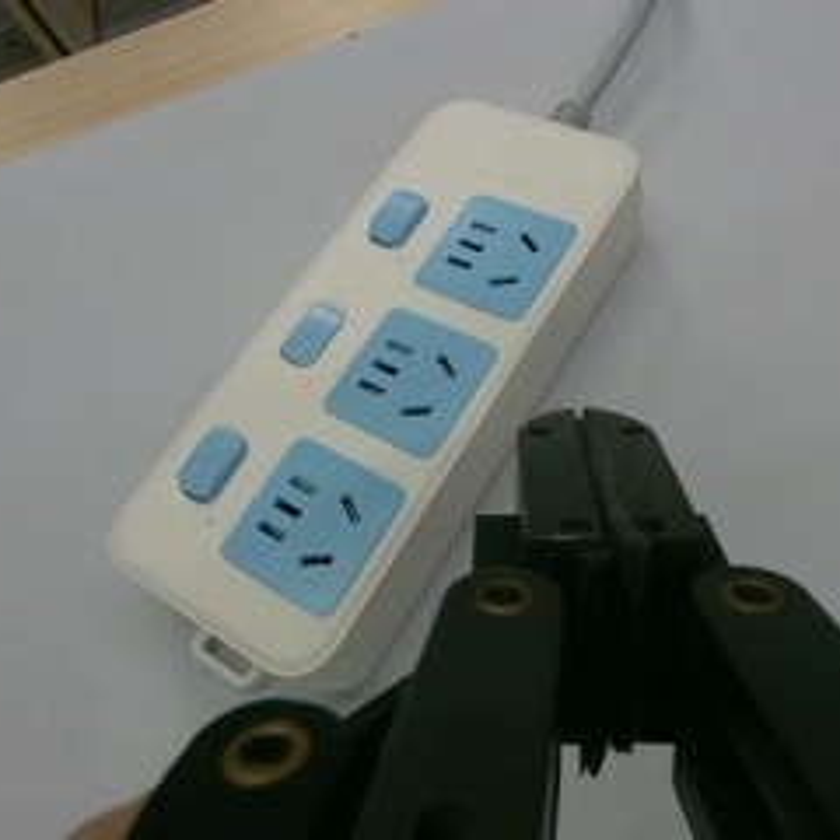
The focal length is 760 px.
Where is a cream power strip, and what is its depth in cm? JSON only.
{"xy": [390, 404], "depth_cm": 18.7}
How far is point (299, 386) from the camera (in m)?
0.194
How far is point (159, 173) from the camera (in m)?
0.287
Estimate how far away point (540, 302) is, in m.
0.193
